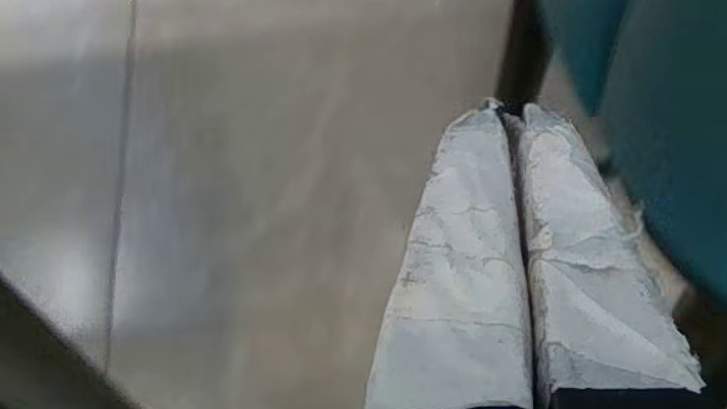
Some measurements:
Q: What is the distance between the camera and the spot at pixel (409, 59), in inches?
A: Roughly 41 in.
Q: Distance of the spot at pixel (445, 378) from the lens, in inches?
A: Roughly 3 in.
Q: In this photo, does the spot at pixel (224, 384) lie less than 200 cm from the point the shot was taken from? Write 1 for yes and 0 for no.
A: 1
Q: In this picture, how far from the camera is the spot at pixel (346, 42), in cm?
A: Roughly 107 cm.
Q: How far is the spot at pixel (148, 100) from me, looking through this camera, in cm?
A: Roughly 104 cm.
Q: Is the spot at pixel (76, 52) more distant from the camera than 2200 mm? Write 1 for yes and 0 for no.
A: 0
